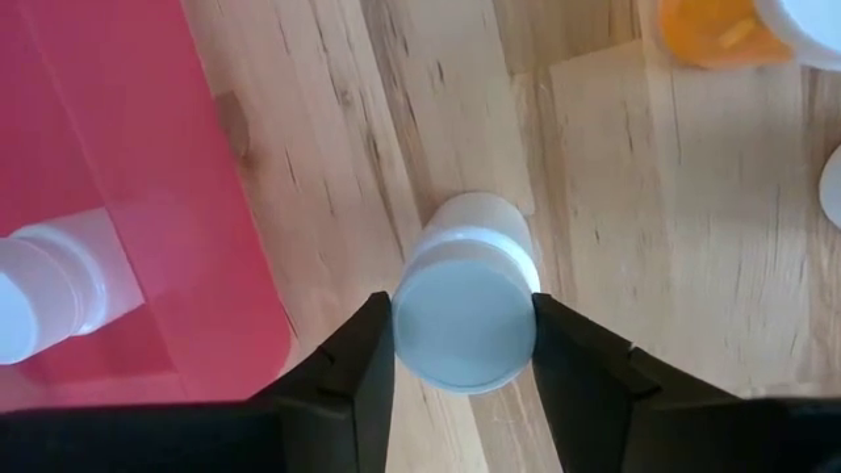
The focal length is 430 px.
gripper opening for the white bottle at [467, 309] (centimetres): 3
farther item, the white bottle at [467, 309] vs the orange bottle at [715, 32]: orange bottle
the white bottle at [467, 309] / the orange bottle at [715, 32] distance (centimetres): 10
